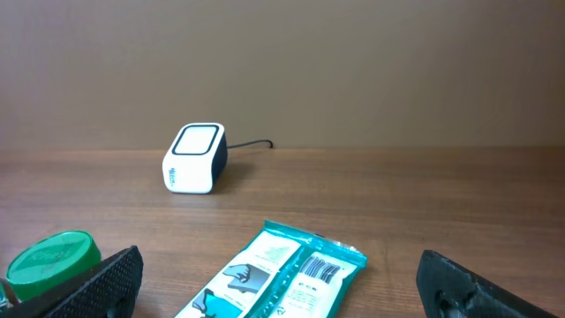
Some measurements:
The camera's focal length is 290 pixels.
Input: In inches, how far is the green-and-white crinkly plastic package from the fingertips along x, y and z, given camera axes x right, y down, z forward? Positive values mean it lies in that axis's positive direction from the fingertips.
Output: [0.3, 3.5, 7.8]
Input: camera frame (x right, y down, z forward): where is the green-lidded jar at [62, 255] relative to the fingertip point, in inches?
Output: [-7.6, 2.1, 6.2]
